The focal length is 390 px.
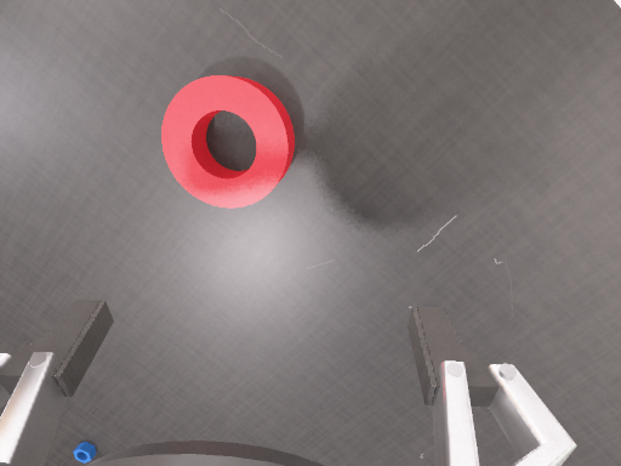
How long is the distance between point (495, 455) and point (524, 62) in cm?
23.5

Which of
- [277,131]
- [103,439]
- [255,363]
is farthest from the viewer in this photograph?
[103,439]

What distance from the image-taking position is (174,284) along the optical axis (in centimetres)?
24.0

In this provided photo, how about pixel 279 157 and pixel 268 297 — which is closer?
pixel 279 157

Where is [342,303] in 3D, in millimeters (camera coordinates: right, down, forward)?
(19, 41, 230)

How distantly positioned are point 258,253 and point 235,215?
0.083 ft

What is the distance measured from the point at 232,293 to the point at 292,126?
0.105 m

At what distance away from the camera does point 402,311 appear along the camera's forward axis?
227 millimetres

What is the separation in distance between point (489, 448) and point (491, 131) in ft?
0.656

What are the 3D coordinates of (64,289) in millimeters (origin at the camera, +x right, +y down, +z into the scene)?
(-157, 36, 252)

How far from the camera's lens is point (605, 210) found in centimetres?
19.4

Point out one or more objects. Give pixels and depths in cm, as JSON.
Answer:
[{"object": "nut", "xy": [85, 452], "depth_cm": 29.3}]

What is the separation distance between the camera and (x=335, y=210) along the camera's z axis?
0.692 feet

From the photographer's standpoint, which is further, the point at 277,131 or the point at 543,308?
the point at 543,308

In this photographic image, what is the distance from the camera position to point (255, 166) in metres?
0.189

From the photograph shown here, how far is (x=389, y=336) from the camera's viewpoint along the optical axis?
23.4 cm

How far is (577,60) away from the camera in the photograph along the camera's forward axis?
0.173 m

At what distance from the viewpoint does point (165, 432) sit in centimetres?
28.5
